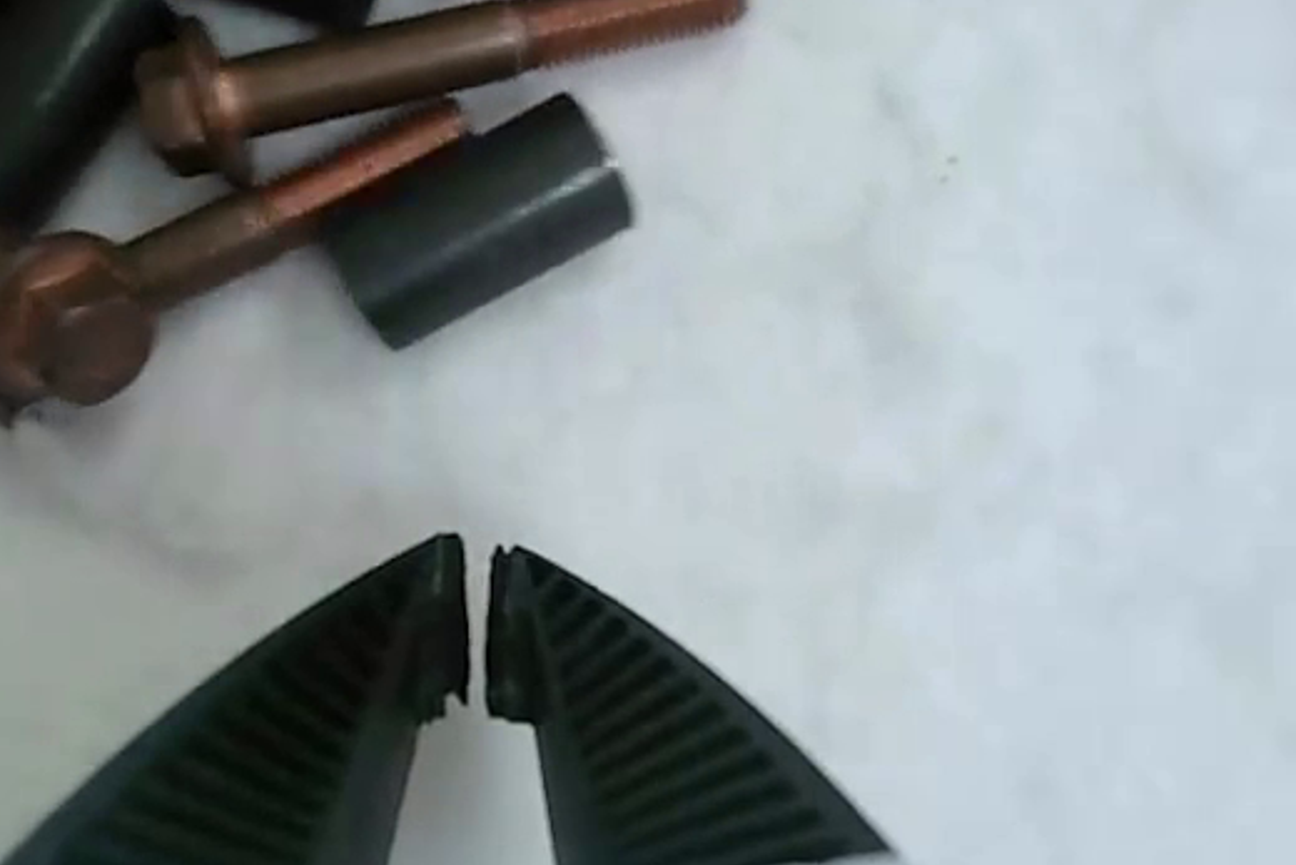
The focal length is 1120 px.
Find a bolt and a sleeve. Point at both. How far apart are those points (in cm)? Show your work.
Bolt: pixel (452, 46), depth ≈ 13.1 cm
Sleeve: pixel (477, 220), depth ≈ 12.2 cm
Offset across the image ≈ 2.2 cm
Depth offset = 13.1 − 12.2 = 0.9 cm
Total distance = √(offset across the image² + depth offset²) = √(2.2² + 0.9²) = 2.4 cm
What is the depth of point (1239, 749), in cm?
12.7
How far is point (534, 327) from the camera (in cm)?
13.6
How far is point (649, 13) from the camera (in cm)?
13.2
